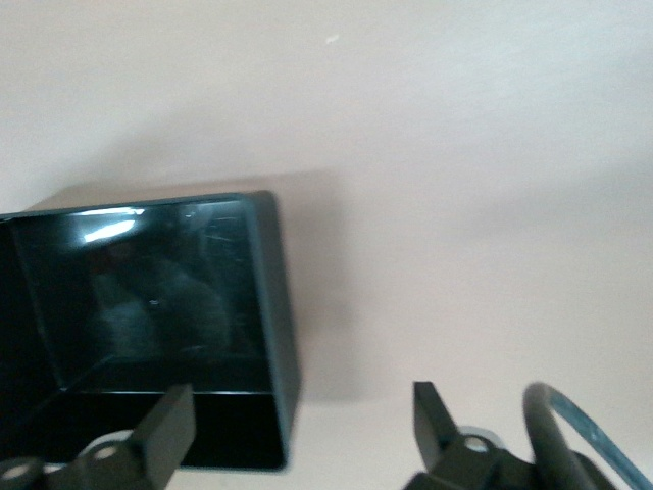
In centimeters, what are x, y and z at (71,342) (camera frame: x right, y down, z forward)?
(-28.2, 10.5, 42.9)

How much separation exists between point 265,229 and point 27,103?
30.0 centimetres

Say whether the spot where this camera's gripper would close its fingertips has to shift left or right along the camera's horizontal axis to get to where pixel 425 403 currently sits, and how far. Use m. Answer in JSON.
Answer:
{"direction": "right", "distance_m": 0.043}

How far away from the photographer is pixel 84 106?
38.9cm

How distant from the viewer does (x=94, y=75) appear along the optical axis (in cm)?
37.9

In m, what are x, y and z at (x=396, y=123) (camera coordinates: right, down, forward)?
(0.059, -0.109, 0.348)

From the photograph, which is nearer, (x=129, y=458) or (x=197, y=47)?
(x=129, y=458)

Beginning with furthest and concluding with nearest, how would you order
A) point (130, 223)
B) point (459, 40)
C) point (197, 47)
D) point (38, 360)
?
point (38, 360) → point (130, 223) → point (197, 47) → point (459, 40)

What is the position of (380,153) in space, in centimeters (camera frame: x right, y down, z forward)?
(4.6, -8.4, 35.7)

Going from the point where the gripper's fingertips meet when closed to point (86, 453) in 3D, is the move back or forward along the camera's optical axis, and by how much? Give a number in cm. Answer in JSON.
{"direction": "back", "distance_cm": 5.9}

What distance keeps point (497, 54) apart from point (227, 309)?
335mm

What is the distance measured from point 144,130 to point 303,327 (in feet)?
0.831

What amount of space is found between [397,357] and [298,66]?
297 millimetres

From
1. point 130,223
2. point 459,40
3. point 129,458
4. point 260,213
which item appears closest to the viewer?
point 129,458

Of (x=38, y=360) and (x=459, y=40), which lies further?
(x=38, y=360)

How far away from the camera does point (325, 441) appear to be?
44.8 centimetres

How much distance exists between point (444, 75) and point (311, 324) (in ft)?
0.873

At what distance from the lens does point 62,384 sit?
43.1 centimetres

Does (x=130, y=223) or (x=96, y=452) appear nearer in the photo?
(x=96, y=452)

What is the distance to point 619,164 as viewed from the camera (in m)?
0.328

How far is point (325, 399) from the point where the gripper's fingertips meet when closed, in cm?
29.1

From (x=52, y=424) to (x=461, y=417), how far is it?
0.412 m

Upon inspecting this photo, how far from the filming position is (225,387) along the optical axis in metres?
0.416

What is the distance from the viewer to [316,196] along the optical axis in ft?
1.236

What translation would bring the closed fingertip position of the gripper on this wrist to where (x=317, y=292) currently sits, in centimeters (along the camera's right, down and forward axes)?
(-0.1, -1.3, 23.8)

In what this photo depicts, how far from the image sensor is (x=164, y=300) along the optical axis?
0.404m

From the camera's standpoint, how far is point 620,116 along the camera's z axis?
31.8cm
